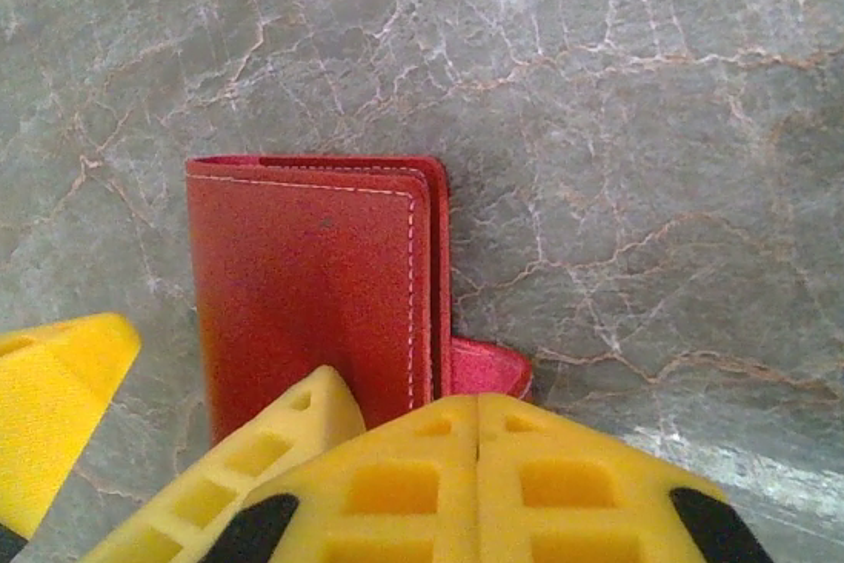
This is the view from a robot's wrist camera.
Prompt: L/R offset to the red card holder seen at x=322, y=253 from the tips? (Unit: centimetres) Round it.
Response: left by 3cm

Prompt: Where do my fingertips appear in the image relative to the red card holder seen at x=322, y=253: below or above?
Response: below

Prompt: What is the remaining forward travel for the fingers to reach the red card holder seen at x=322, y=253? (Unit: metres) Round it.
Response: 0.04m

